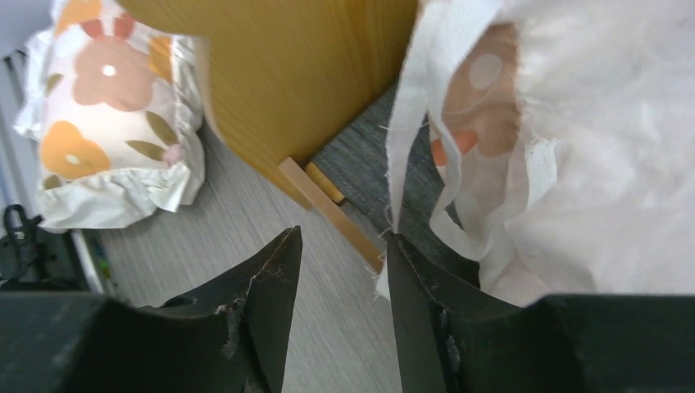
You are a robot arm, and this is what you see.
The point at [162, 47] lies at roughly 31 centimeters from the camera.
The point at [379, 268] lies at roughly 19 centimeters from the camera.
The point at [52, 214] lies at roughly 30 centimeters from the camera.
